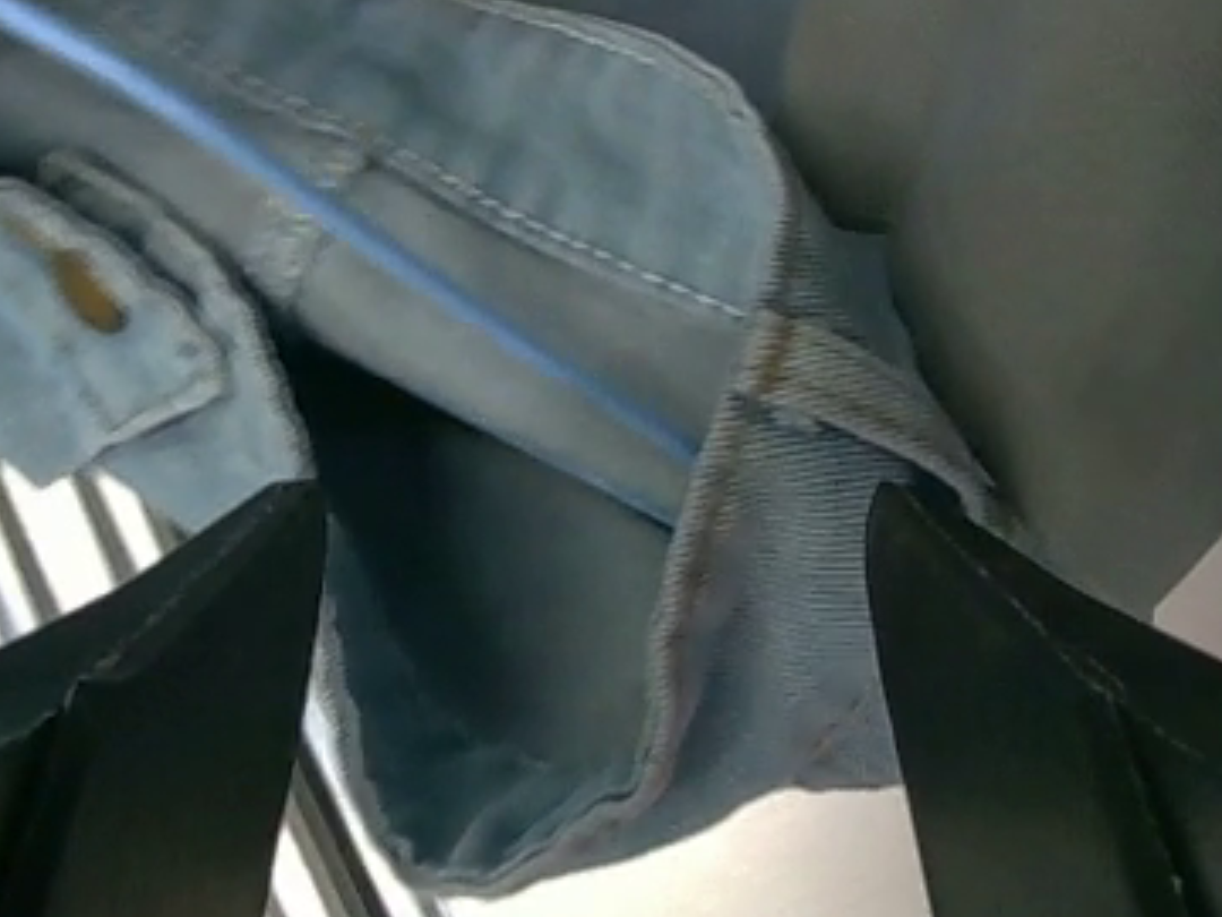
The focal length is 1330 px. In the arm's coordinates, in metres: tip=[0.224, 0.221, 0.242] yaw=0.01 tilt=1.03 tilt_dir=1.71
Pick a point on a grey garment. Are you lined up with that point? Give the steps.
Grey garment: at (680, 680)
Where the gripper would land if lowered vertically: (686, 515)
Offset right in the picture ≈ 0.003 m
Offset up in the picture ≈ -0.023 m
Picture right, in the arm's axes = (cos(yaw), sin(yaw)) = (cos(0.01), sin(0.01)) = (1.000, 0.010)
Picture up, in the arm's axes = (-sin(yaw), cos(yaw)) = (-0.010, 1.000)
Move = offset right × picture right + offset up × picture up = 0.003 × (1.000, 0.010) + (-0.023) × (-0.010, 1.000) = (0.003, -0.023) m
Target = tip + move = (0.224, 0.221) + (0.003, -0.023) = (0.227, 0.198) m
Length of the move = √(0.003² + (-0.023)²) = 0.023 m
Lined up (within 0.02 m)? 0.023 ≥ 0.02, so no
